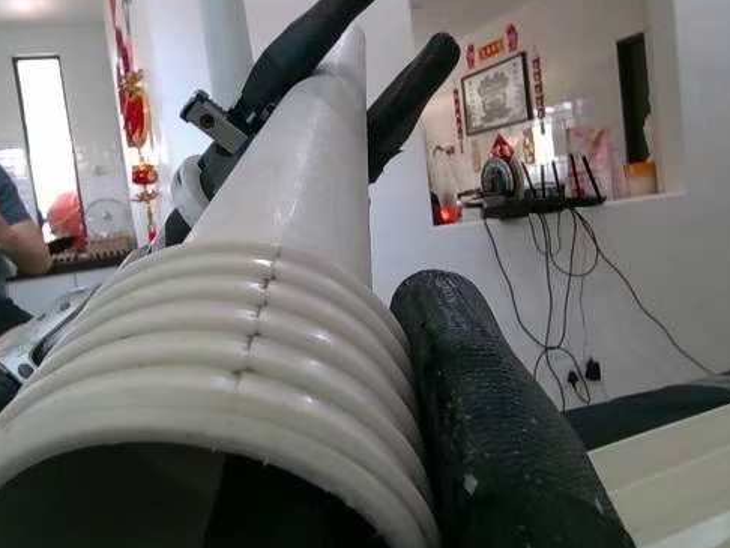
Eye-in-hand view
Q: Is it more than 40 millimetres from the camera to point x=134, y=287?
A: Yes.
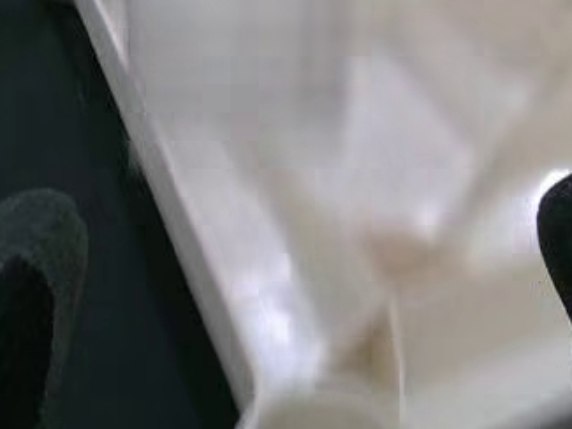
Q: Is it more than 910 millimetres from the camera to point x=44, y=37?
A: No.
